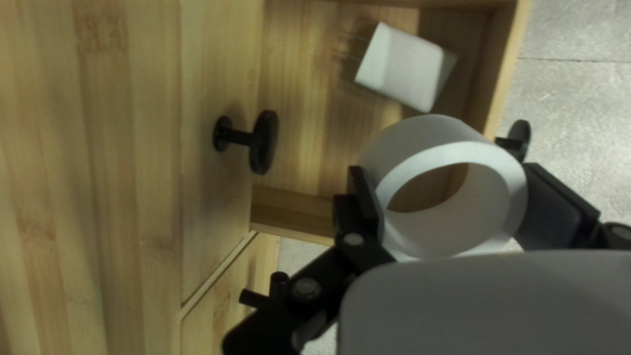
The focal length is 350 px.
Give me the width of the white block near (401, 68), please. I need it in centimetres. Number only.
5.3
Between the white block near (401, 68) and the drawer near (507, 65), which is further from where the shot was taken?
white block
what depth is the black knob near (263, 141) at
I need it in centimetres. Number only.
15.7
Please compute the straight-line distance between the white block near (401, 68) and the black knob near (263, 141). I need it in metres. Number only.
0.110
